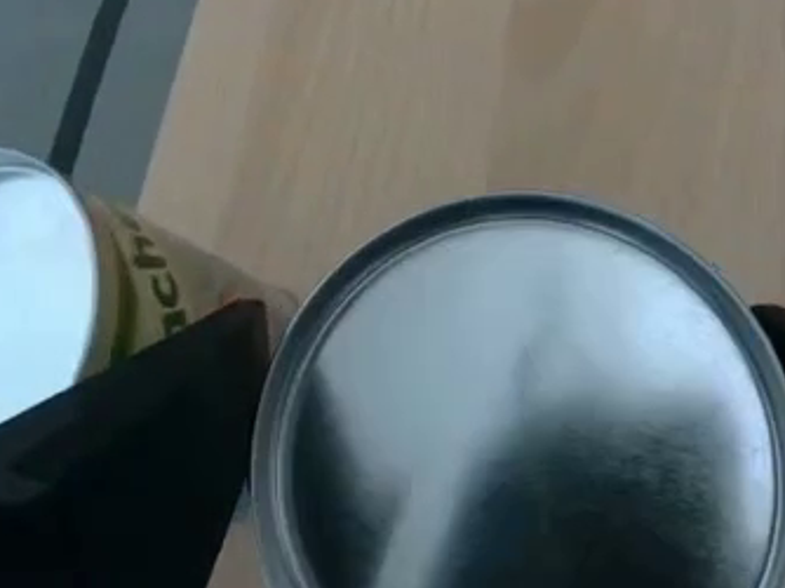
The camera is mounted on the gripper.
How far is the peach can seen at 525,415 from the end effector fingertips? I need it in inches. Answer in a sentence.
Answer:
The peach can seen at 525,415 sits 0.6 inches from the gripper's fingertips.
